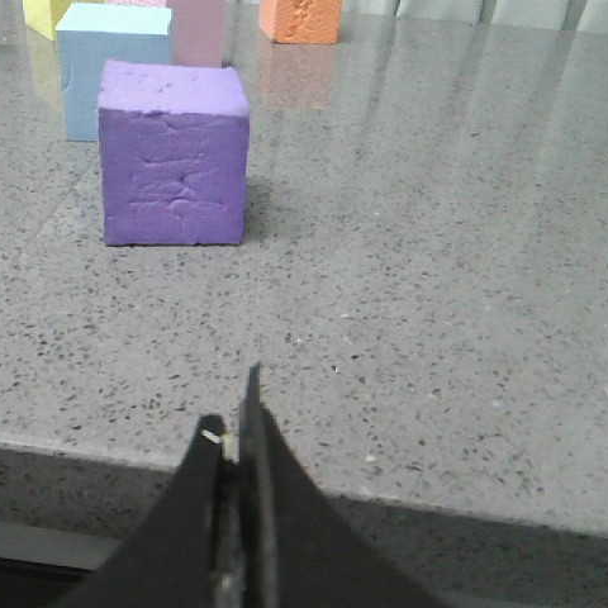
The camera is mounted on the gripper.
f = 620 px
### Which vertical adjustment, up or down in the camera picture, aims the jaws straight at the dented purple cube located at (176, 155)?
up

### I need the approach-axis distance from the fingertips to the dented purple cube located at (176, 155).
14.9 cm

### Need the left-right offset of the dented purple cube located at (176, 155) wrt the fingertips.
left: 2.3 cm

